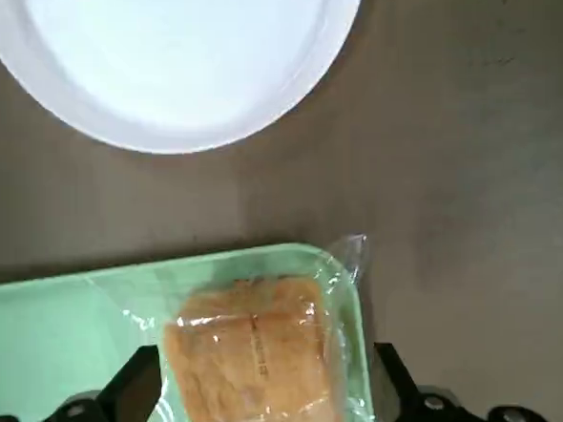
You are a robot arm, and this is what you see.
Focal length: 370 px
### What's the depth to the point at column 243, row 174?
Around 0.202 metres.

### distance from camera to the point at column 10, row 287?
Around 0.208 metres.

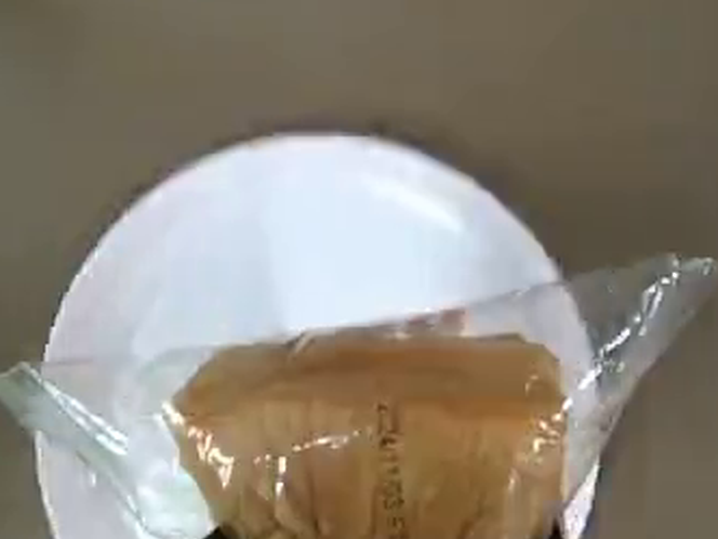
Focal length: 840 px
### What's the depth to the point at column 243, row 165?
Around 0.292 metres.

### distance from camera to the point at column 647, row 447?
Around 0.275 metres.

